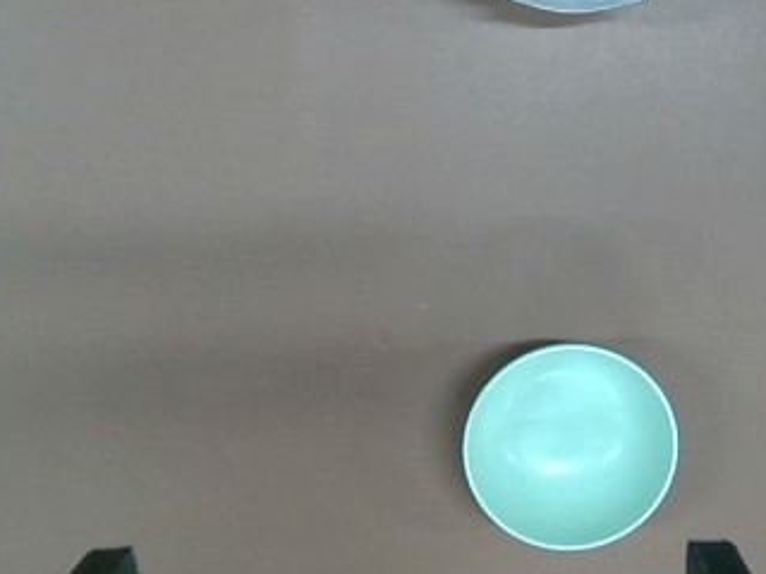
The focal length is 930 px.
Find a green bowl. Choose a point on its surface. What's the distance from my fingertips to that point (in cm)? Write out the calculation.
Where the fingertips would meet: at (414, 560), depth ≈ 16.4 cm
Green bowl: at (573, 429), depth ≈ 61.8 cm
Forward = object depth - fingertip depth = 61.8 - 16.4 = 45.4 cm
Right of the fingertips ≈ 7.6 cm
Down from the fingertips ≈ 7.7 cm
Total distance = sqrt(forward^2 + right^2 + down^2) = sqrt(45.4^2 + 7.6^2 + 7.7^2) = 46.7 cm
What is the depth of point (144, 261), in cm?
61.1
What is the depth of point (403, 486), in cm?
63.0
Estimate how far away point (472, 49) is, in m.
0.595
